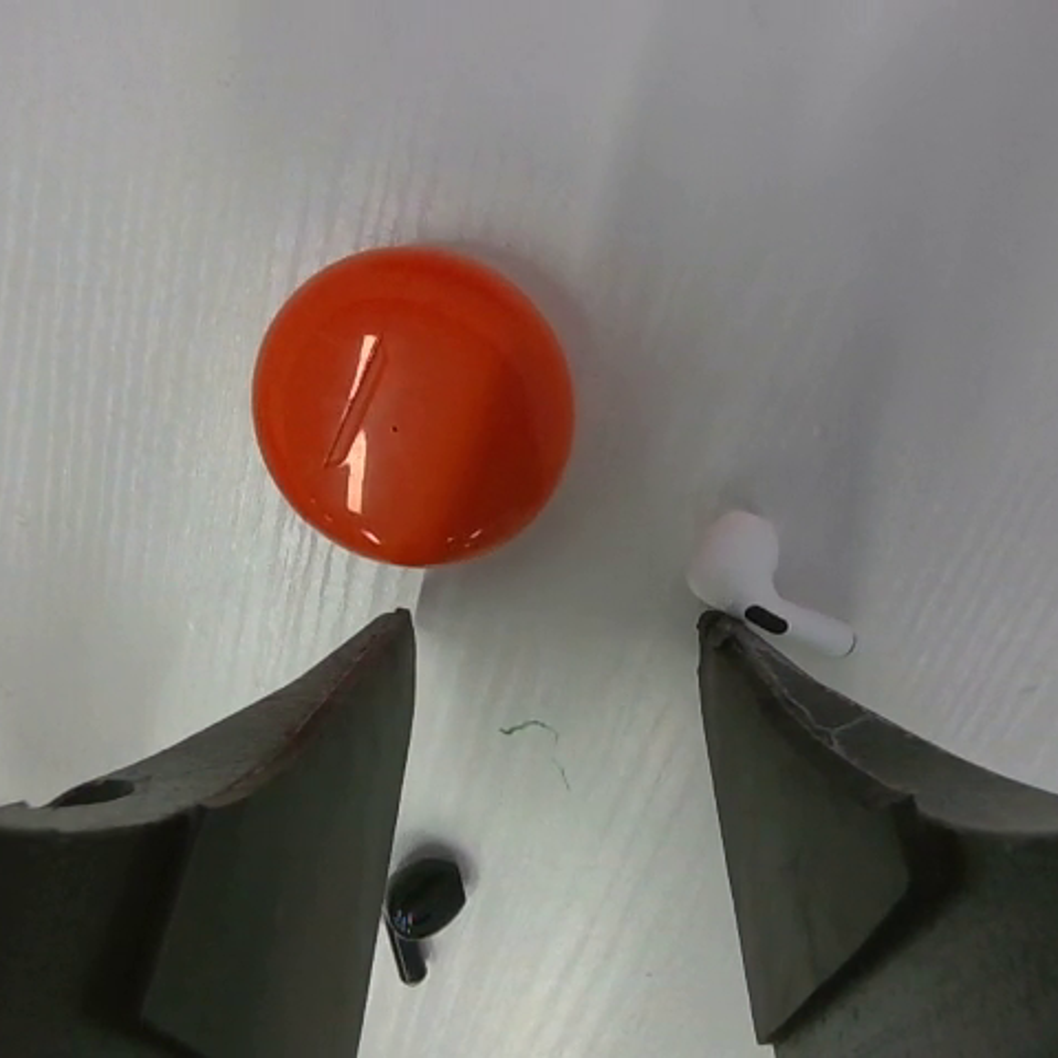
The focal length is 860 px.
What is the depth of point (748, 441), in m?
0.14
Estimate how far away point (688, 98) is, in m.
0.12
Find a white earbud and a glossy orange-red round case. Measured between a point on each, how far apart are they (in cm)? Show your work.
White earbud: pixel (765, 591), depth: about 14.8 cm
Glossy orange-red round case: pixel (411, 404), depth: about 12.4 cm
Gap across the image: about 6.3 cm
Depth gap = 14.8 - 12.4 = 2.4 cm
Total distance = sqrt(gap across the image^2 + depth gap^2) = sqrt(6.3^2 + 2.4^2) = 6.7 cm
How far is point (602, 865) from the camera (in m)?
0.17
